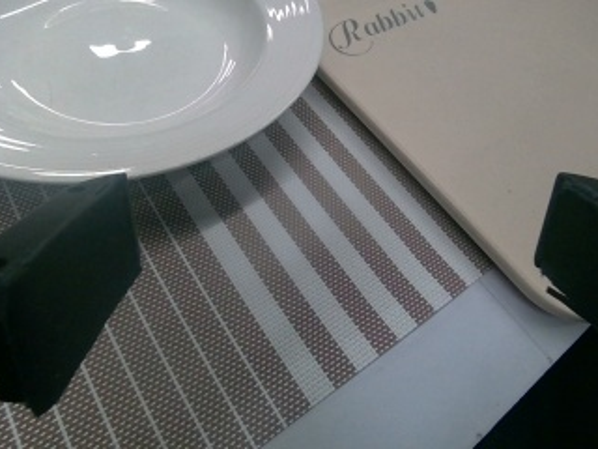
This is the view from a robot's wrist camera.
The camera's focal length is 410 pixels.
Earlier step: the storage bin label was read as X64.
How far away from the viewer does pixel column 378, row 298 sit? Use inches. -> 7.1 in
Any idea how far pixel column 483, row 257 is from the point at column 516, row 113? Use inches. -> 4.3 in
is the point at column 516, row 113 nearer to camera compared to pixel column 483, row 257
Write 1 for yes and 0 for no. -> 0
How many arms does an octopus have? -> An octopus has eight arms.
Find the depth of pixel column 301, row 354. Use inches. -> 6.4 in
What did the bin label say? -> X64
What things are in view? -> A shiny round dish, a striped woven mat, a flat beige board with lettering, and two dark gripper fingers.
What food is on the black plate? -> The plate is white, not black, and no food is visible on it.
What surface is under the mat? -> A pale, smooth tabletop
